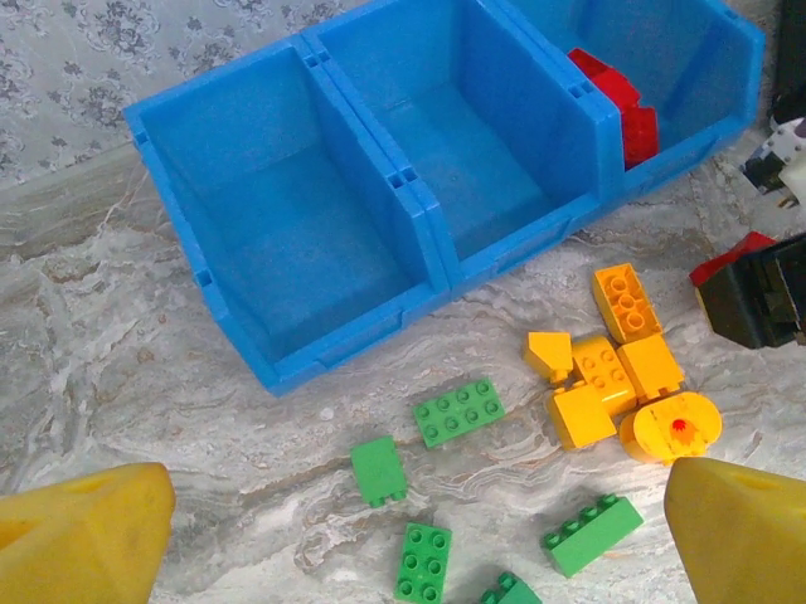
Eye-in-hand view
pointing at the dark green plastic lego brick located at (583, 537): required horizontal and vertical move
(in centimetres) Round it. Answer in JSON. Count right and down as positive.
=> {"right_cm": 11, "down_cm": 21}
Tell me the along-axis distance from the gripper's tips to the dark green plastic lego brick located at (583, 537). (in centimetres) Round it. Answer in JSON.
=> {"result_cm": 16}
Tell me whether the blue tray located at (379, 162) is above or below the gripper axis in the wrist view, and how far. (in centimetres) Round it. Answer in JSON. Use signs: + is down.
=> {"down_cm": -1}
